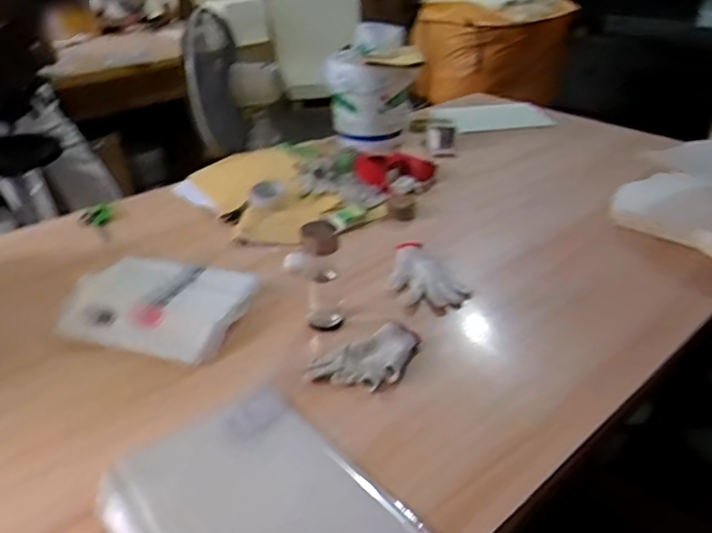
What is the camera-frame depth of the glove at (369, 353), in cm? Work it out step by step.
Edges: (309, 380), (408, 328)
Actual size across the view ≈ 17.6 cm
Apparent size = √((408 - 309)² + (380 - 328)²) = 112 px
Focal length ≈ 540 px
Depth = focal length · actual size / apparent size = 540 · 17.6 / 112 = 84.9 cm
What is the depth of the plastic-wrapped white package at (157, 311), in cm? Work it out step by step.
Edges: (74, 287), (244, 314)
Actual size across the view ≈ 31.0 cm
Apparent size = √((244 - 74)² + (314 - 287)²) = 172 px
Depth = focal length · actual size / apparent size = 540 · 31.0 / 172 = 97.3 cm
